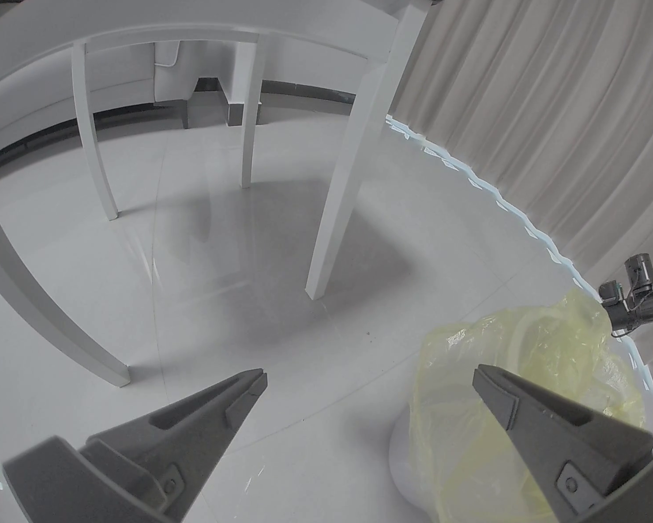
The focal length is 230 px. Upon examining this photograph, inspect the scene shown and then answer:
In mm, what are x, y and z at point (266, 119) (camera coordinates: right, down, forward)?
(-309, -678, 991)

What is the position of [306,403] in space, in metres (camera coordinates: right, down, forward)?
(-0.033, 0.196, 0.288)

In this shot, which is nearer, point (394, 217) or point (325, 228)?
point (325, 228)

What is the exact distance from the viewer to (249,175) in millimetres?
560

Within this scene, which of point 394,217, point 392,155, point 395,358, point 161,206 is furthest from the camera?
point 392,155

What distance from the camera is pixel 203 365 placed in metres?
0.29

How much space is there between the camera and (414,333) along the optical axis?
1.297 ft

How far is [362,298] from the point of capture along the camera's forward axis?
427 millimetres

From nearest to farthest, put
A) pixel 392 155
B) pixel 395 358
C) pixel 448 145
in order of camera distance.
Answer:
pixel 395 358
pixel 392 155
pixel 448 145

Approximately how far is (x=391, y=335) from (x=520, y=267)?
0.64 metres

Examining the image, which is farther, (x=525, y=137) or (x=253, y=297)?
(x=525, y=137)

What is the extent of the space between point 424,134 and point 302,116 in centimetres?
86.6

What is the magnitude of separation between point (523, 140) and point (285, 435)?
1538 mm

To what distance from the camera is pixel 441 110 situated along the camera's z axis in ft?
3.86

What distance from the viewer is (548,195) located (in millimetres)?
803

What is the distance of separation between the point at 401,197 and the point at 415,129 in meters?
1.06

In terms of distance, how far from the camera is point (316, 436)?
0.26 m

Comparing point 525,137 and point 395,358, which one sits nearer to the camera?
point 395,358

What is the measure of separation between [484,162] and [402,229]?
95.7 cm

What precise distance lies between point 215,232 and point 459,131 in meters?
1.46

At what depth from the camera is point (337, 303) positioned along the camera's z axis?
0.41 m

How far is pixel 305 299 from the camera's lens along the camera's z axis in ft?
1.32

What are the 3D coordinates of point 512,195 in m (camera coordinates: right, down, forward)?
(1.002, -0.369, 0.962)
